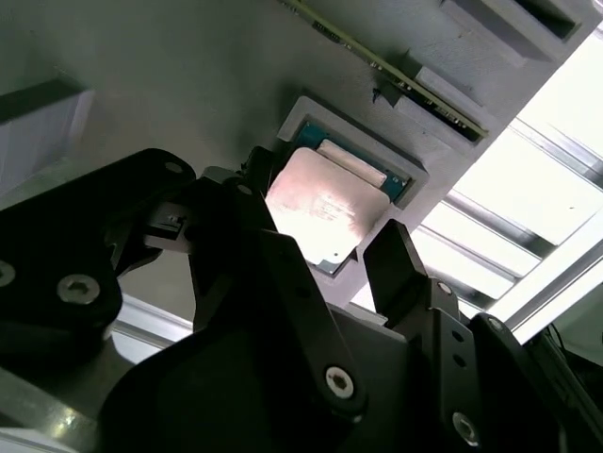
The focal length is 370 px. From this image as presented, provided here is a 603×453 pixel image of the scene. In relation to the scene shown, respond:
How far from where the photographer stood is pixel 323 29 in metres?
0.116

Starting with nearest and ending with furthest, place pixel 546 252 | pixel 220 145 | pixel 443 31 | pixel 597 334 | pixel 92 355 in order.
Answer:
1. pixel 92 355
2. pixel 443 31
3. pixel 220 145
4. pixel 546 252
5. pixel 597 334

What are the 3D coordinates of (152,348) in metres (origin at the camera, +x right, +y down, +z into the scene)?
(-0.089, 0.075, 0.222)

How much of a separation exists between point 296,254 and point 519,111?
10.7 centimetres

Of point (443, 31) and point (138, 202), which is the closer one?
point (138, 202)

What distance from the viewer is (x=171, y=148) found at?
0.496ft

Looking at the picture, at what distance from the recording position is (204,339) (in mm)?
71

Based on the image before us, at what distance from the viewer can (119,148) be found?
152mm

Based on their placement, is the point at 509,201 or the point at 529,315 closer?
the point at 509,201

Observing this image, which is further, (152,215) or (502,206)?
(502,206)

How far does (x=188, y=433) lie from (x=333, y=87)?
0.392 ft

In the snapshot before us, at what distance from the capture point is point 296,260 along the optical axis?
3.65 inches

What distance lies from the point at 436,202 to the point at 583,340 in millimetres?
1395

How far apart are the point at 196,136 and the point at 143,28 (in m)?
0.041

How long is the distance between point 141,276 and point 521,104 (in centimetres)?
18.3

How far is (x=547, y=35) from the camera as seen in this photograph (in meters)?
0.105

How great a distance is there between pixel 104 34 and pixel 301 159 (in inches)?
3.25

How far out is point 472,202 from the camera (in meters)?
0.167

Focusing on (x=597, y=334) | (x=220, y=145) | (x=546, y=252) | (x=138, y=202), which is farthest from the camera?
(x=597, y=334)

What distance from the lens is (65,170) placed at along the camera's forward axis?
0.516 ft

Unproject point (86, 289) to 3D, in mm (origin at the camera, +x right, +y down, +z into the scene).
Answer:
(-38, 12, 66)

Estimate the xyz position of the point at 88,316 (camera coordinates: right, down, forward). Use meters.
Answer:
(-0.036, 0.016, 0.062)

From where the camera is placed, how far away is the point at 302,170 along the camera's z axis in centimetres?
13.9
